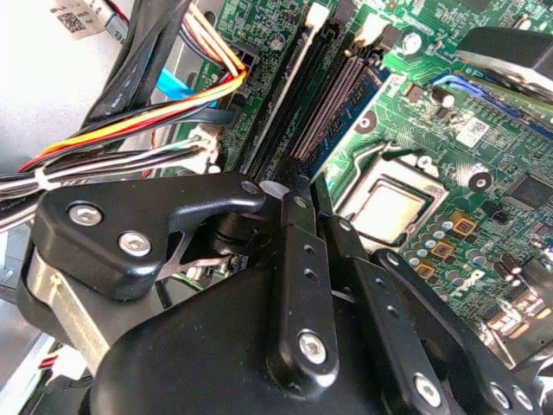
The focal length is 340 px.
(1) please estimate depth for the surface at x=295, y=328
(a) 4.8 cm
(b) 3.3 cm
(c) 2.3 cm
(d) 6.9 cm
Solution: (d) 6.9 cm
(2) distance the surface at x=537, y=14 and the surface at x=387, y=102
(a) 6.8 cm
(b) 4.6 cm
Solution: (a) 6.8 cm
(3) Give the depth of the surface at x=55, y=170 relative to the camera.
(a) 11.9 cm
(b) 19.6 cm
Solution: (a) 11.9 cm
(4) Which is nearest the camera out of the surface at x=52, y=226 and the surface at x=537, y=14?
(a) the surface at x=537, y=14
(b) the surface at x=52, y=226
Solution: (b) the surface at x=52, y=226
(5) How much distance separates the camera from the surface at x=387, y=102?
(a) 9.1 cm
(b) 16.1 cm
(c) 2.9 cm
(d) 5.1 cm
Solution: (b) 16.1 cm
